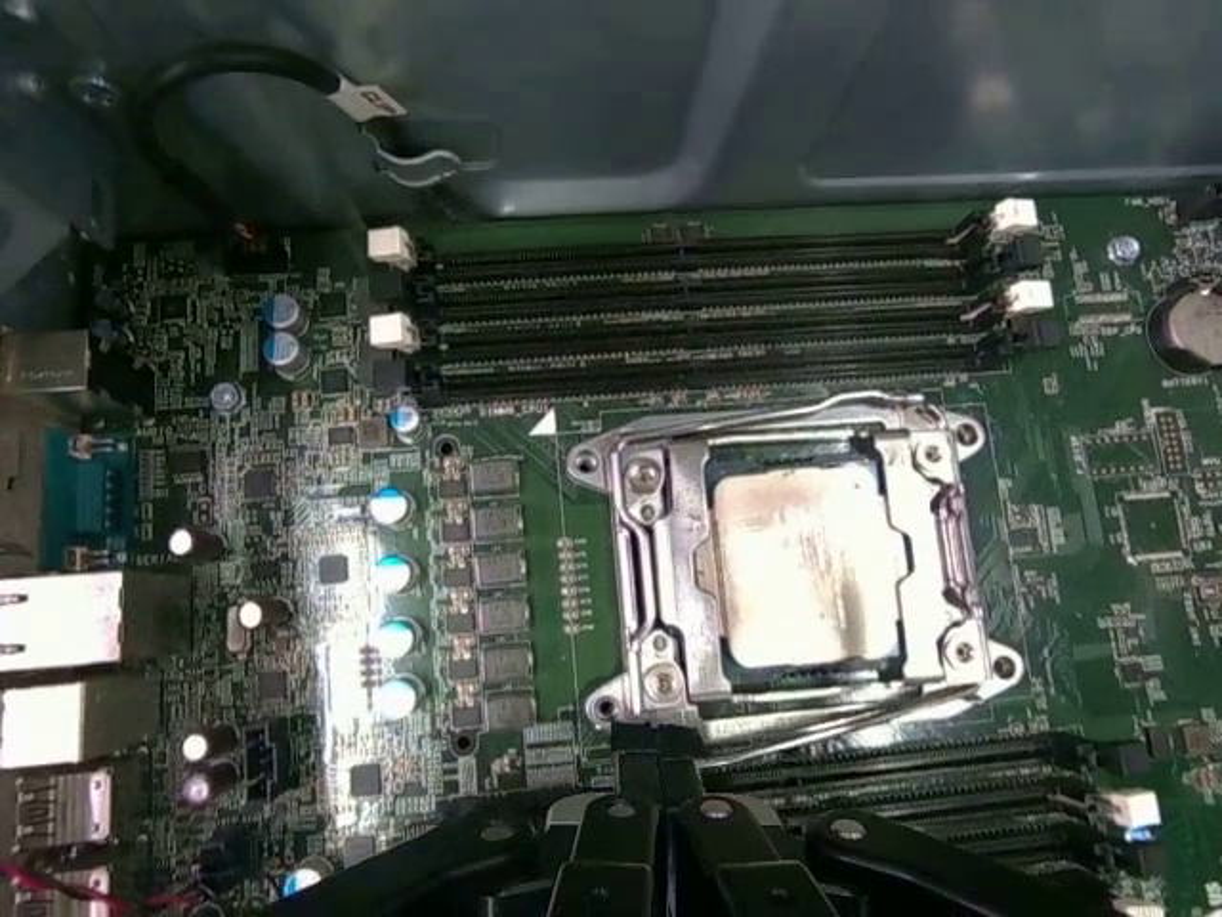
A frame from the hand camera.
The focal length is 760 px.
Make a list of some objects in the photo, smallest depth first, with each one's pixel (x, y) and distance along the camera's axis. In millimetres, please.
black cable: [205, 62], 126 mm
cylindrical capacitor: [199, 788], 151 mm
cylindrical capacitor: [216, 740], 157 mm
cylindrical capacitor: [252, 614], 159 mm
cylindrical capacitor: [396, 698], 161 mm
cylindrical capacitor: [197, 543], 163 mm
cylindrical capacitor: [394, 639], 163 mm
cylindrical capacitor: [392, 574], 165 mm
cylindrical capacitor: [392, 507], 168 mm
cylindrical capacitor: [405, 419], 171 mm
cylindrical capacitor: [285, 354], 172 mm
green motherboard: [411, 610], 172 mm
black RAM slot: [911, 757], 173 mm
cylindrical capacitor: [281, 312], 174 mm
black RAM slot: [476, 302], 183 mm
black RAM slot: [453, 264], 184 mm
black RAM slot: [589, 342], 184 mm
black RAM slot: [768, 297], 189 mm
black RAM slot: [938, 358], 190 mm

